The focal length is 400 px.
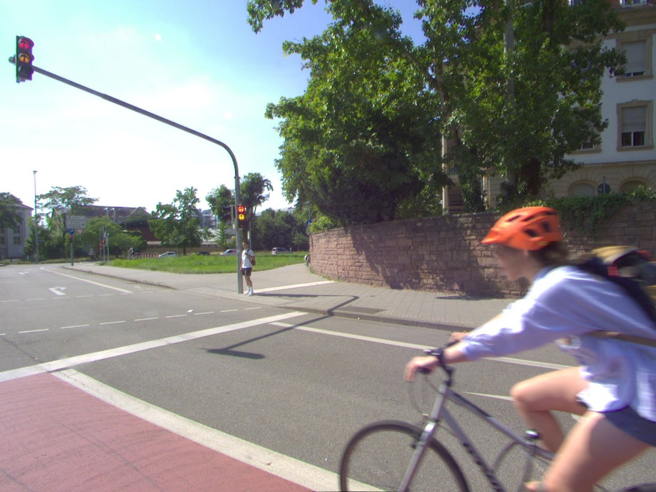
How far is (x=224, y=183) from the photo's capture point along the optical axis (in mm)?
55602

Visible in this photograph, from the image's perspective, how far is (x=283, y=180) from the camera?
1720 inches

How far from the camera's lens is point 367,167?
14.9m

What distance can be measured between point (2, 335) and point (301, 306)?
6181 mm

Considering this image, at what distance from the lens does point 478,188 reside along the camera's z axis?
40.4ft

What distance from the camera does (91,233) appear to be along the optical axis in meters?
77.5

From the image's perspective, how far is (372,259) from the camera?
15.6 m

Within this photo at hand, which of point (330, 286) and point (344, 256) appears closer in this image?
point (330, 286)

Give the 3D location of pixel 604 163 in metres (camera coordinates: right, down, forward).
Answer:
(18.00, -5.16, 25.24)

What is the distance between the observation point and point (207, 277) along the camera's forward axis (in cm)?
2220

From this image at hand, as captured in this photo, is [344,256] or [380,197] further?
[344,256]

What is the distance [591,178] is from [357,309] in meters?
23.3

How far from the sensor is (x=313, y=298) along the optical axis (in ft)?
42.6

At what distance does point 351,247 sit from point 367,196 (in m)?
2.41

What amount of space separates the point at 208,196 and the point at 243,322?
48.5 m

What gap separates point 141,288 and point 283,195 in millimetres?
22399

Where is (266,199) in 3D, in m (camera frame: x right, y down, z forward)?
(-8.30, -6.09, 55.72)

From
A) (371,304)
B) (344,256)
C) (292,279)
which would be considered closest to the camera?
(371,304)

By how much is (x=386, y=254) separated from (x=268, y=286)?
5.39m

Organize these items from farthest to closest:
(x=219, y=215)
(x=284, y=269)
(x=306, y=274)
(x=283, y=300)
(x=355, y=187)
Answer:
(x=219, y=215) → (x=284, y=269) → (x=306, y=274) → (x=355, y=187) → (x=283, y=300)

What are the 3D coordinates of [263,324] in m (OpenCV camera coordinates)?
(-1.38, 1.63, 8.75)

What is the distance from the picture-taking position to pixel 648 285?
1.30m
